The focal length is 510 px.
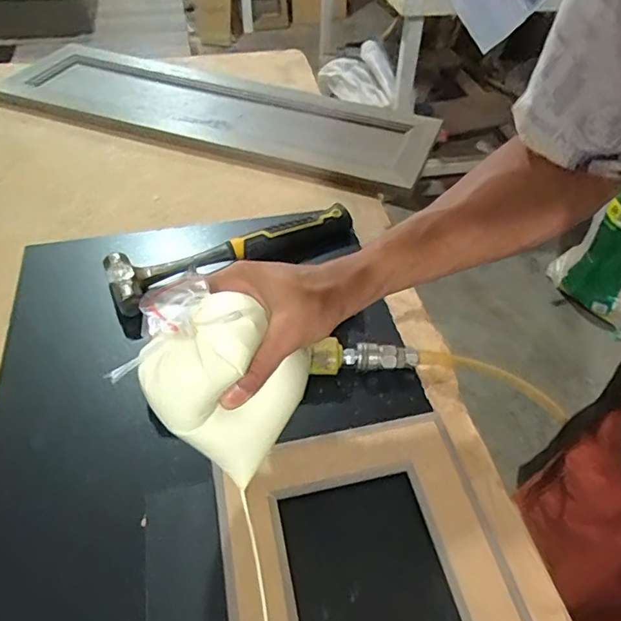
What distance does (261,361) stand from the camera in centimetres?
32.7

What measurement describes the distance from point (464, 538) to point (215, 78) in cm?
80.2

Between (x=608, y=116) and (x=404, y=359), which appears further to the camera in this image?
(x=404, y=359)

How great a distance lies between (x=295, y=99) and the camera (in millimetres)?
860

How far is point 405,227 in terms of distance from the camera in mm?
384

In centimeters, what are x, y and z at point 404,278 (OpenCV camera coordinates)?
(7.1, -2.4, 38.4)

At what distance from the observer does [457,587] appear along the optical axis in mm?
343

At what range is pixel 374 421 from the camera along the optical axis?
0.43 metres

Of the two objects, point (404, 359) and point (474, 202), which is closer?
point (474, 202)

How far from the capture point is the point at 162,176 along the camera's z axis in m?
0.70

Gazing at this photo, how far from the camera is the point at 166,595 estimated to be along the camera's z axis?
0.33 m

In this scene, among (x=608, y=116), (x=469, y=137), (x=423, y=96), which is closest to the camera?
(x=608, y=116)

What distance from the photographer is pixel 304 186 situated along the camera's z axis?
2.263 ft

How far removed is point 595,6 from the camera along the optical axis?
11.43 inches

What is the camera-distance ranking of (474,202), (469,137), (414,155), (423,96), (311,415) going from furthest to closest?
(423,96) → (469,137) → (414,155) → (311,415) → (474,202)

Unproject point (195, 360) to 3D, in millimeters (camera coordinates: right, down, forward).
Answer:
(-66, 29, 294)

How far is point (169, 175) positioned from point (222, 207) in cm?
10.5

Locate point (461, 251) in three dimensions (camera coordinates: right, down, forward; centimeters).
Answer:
(11.5, -4.5, 38.7)

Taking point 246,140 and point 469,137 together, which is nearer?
point 246,140

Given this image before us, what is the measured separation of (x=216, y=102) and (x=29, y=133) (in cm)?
28.1

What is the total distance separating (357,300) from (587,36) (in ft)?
0.70

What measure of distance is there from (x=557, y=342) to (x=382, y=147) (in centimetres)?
120.1

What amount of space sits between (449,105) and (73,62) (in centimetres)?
192.6
